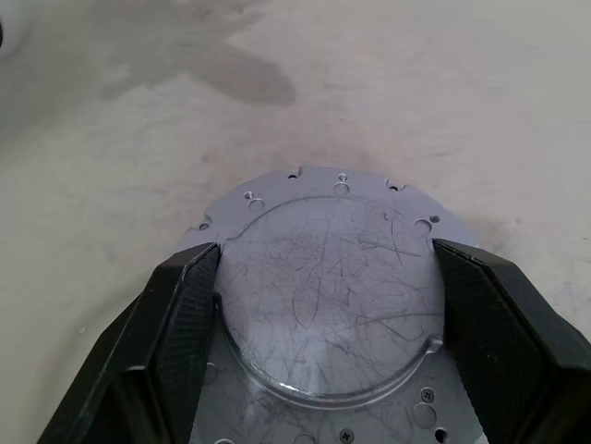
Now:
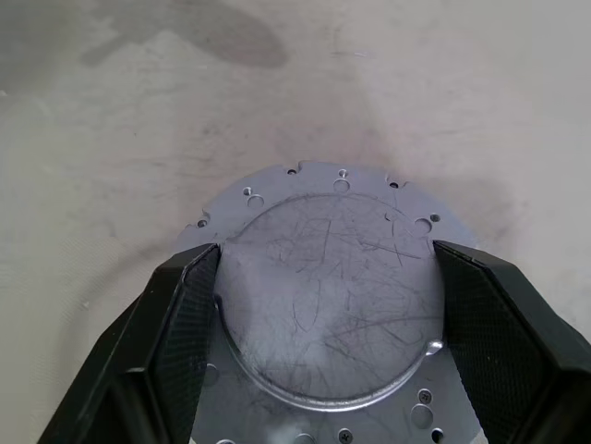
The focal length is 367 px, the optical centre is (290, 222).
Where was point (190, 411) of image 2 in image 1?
on the gripper
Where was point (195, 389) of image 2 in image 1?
on the gripper
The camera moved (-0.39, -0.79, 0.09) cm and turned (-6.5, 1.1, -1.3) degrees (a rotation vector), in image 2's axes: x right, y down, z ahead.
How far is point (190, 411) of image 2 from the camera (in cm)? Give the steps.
In image 1: it moves with the camera, so can't triangulate
Depth ~ 7.5 cm
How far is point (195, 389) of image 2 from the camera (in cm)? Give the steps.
In image 1: it moves with the camera, so can't triangulate
Depth ~ 7.7 cm
